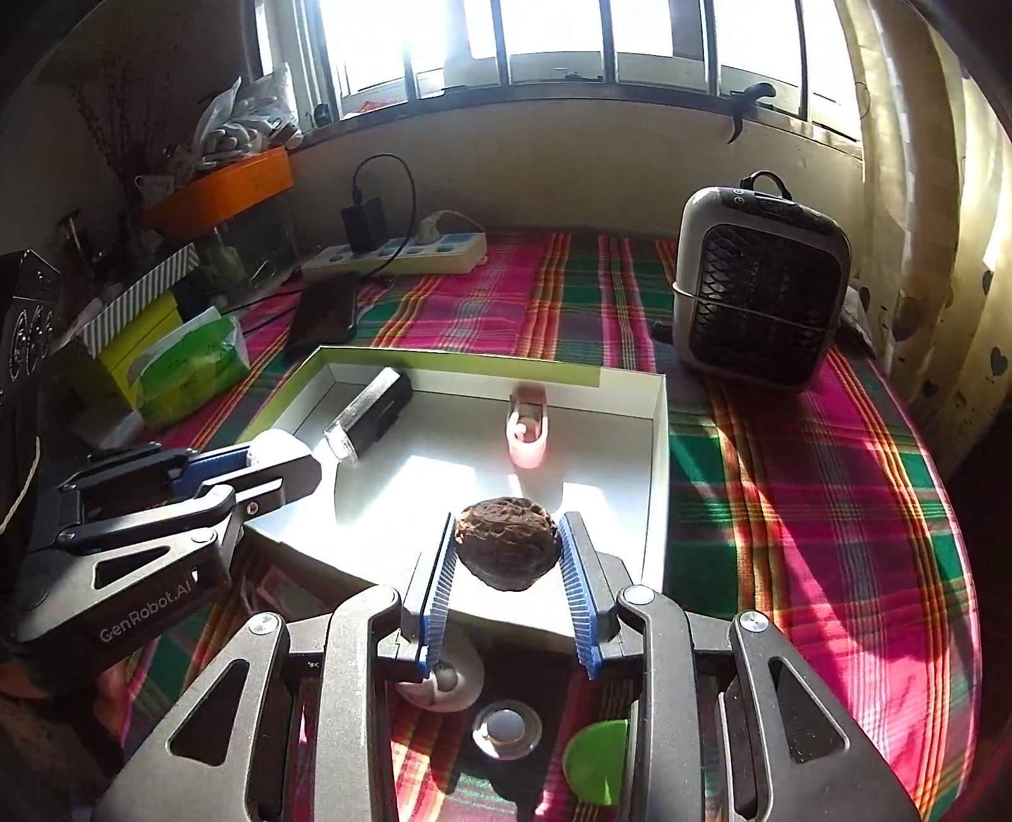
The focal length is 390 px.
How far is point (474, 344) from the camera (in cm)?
30.7
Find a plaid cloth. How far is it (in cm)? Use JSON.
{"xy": [809, 506], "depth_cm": 17.1}
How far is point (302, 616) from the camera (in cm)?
14.1
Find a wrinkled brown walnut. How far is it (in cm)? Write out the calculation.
Position in the image: (507, 537)
Opposite edges: (476, 503), (538, 578)
Size in the image = sqrt((538 - 476)**2 + (578 - 503)**2) = 97 px
Actual size ~ 2.8 cm
Depth = focal length * actual size / size in the image = 390 * 2.8 / 97 = 11.3 cm
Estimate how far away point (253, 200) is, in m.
0.414
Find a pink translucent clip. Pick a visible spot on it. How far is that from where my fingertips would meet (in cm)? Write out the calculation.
Where the fingertips would meet: pixel (506, 531), depth ~ 12.9 cm
Pink translucent clip: pixel (529, 406), depth ~ 22.3 cm
Ahead = object depth - fingertip depth = 22.3 - 12.9 = 9.4 cm
Right of the fingertips ~ 1.3 cm
Down from the fingertips ~ -4.6 cm
Total distance = sqrt(ahead**2 + right**2 + down**2) = sqrt(9.4**2 + 1.3**2 + (-4.6)**2) = 10.5 cm
